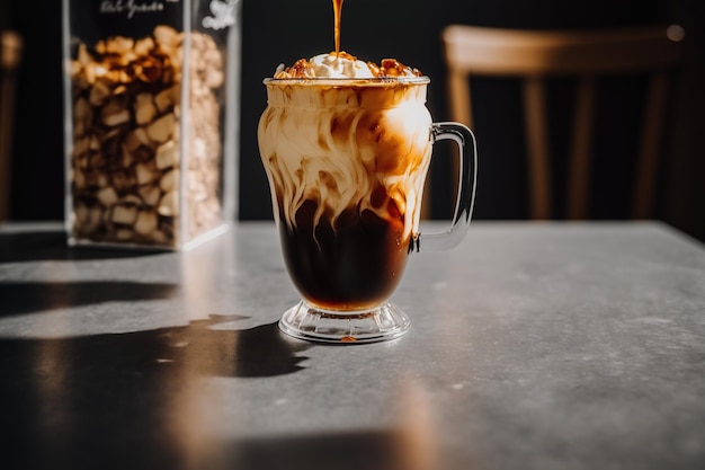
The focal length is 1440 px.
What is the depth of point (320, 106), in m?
0.718
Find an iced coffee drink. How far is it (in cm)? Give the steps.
Position in the image: (350, 187)
Edge pixels: (348, 340), (353, 56)
Size in the image = √((353 - 348)² + (340 - 56)²) = 284 px
True size ≈ 14.5 cm
Depth = focal length · true size / size in the image = 1440 · 14.5 / 284 = 73.5 cm
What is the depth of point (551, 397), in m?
0.654
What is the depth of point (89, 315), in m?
0.781
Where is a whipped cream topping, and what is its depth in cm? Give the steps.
Position in the image: (344, 68)
Edge pixels: (277, 68), (420, 72)
Size in the image = √((420 - 277)² + (72 - 68)²) = 143 px
True size ≈ 7.3 cm
Depth = focal length · true size / size in the image = 1440 · 7.3 / 143 = 73.5 cm
